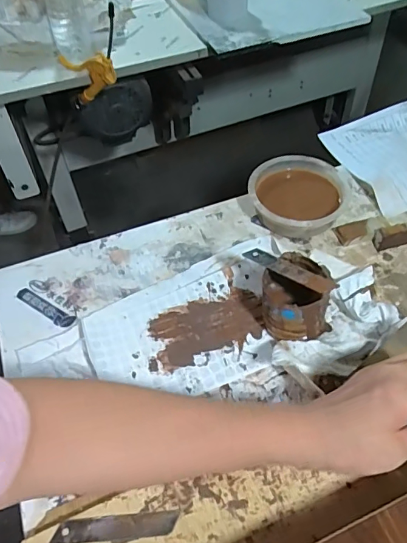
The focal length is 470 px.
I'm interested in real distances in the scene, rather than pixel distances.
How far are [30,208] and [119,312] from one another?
135.0 cm

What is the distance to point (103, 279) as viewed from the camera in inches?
22.38

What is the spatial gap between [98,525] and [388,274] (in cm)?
40.0

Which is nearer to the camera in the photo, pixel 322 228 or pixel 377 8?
pixel 322 228

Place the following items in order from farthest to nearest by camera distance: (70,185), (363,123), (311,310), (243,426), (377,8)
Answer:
(70,185) > (377,8) > (363,123) > (311,310) > (243,426)

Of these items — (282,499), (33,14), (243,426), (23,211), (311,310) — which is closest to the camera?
(243,426)

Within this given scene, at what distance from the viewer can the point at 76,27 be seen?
0.86 m

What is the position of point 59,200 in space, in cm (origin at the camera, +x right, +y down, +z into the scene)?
(-45.9, -22.8, 149.3)

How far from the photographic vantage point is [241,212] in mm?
628

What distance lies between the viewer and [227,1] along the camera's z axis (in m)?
0.90

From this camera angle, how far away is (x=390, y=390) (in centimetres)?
34.8

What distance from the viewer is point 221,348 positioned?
1.641 ft

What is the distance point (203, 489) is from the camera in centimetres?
41.2

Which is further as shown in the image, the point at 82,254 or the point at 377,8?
the point at 377,8

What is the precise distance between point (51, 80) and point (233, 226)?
45.6 centimetres

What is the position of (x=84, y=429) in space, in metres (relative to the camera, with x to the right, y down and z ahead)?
(-0.082, 0.108, 0.335)

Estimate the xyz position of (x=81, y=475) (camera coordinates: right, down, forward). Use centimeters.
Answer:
(-8.3, 13.9, 33.6)

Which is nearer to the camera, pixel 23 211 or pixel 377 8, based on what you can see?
pixel 377 8

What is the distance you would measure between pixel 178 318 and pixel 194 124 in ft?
3.71

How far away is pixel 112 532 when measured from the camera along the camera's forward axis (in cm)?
39.5

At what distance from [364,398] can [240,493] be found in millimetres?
139

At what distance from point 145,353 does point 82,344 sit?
2.73 inches

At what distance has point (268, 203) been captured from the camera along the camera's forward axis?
61.9cm
